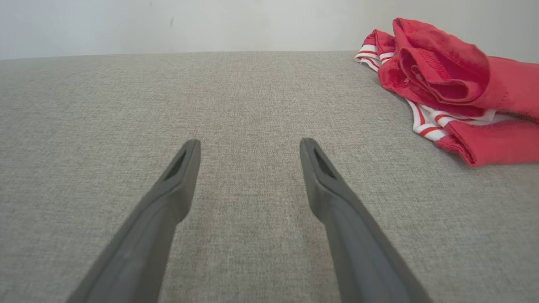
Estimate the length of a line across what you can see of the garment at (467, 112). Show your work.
Real size ~ 6.5 cm
Opposite edges: (454, 152), (486, 55)
Apparent size = sqrt((486 - 454)**2 + (152 - 55)**2) = 102 px
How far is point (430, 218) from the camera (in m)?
0.125
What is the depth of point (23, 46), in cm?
49.7
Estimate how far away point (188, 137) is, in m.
0.168
